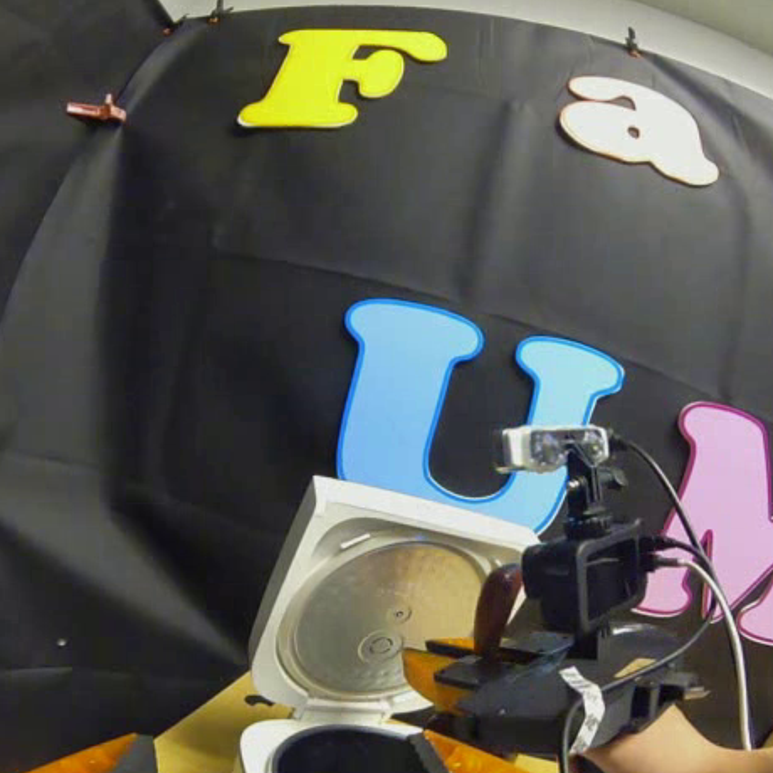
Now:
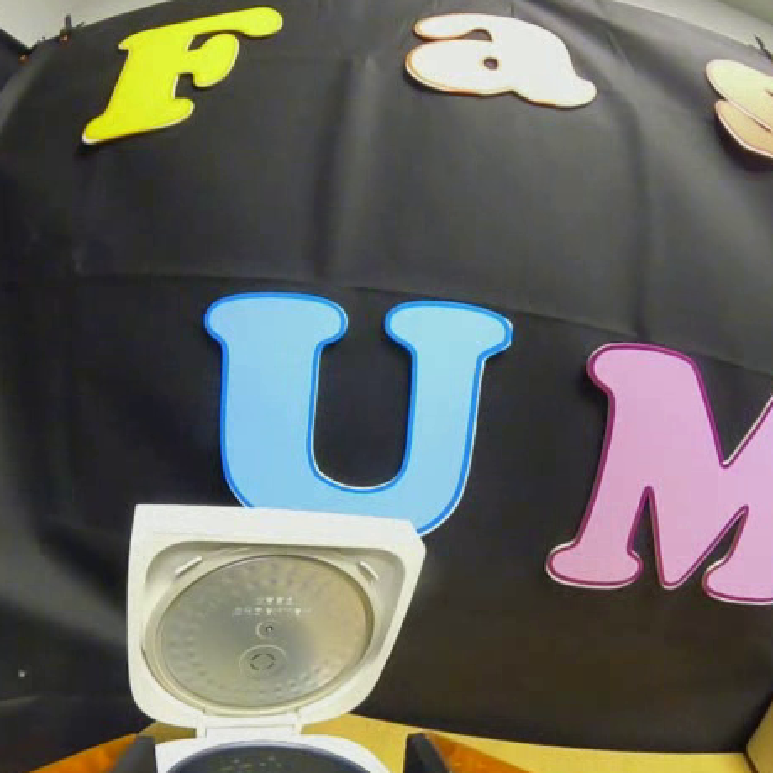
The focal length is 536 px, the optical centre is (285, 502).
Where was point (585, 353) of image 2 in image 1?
[679, 406]
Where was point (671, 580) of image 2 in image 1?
[712, 615]
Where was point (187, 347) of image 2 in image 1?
[322, 339]
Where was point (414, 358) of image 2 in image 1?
[536, 387]
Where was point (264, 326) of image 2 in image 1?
[404, 334]
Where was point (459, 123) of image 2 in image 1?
[600, 181]
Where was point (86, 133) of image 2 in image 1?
[242, 116]
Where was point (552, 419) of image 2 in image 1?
[642, 459]
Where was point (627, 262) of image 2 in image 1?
[722, 333]
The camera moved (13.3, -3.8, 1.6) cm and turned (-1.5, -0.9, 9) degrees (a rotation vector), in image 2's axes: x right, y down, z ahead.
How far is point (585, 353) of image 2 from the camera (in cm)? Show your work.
In image 1: (679, 406)
Lens distortion: too large to triangulate
Estimated depth ≈ 47.3 cm
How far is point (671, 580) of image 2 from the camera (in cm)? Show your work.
In image 1: (712, 615)
Lens distortion: too large to triangulate
Estimated depth ≈ 50.3 cm
